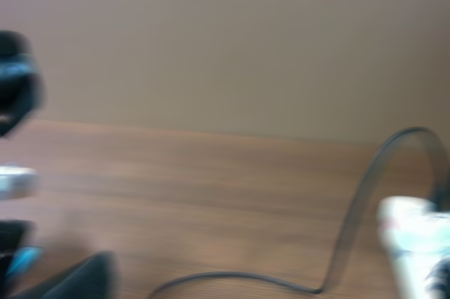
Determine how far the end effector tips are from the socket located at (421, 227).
27.9 cm

